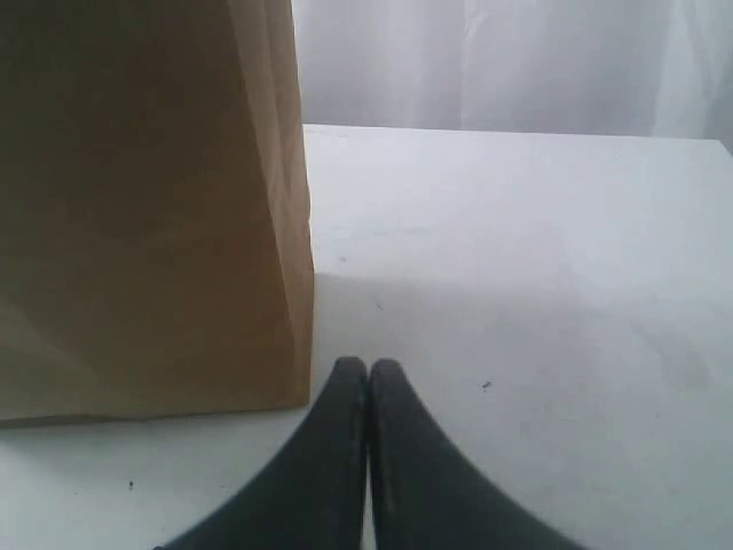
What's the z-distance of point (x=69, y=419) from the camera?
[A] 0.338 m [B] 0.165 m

[A]

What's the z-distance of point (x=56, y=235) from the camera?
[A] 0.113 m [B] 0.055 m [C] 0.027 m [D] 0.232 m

[D]

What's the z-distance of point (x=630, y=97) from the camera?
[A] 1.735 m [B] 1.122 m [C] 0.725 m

[C]

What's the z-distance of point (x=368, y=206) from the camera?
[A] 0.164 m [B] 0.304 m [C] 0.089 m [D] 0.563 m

[D]

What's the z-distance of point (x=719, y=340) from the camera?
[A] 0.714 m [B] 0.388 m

[B]

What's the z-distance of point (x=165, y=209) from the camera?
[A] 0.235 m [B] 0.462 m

[A]

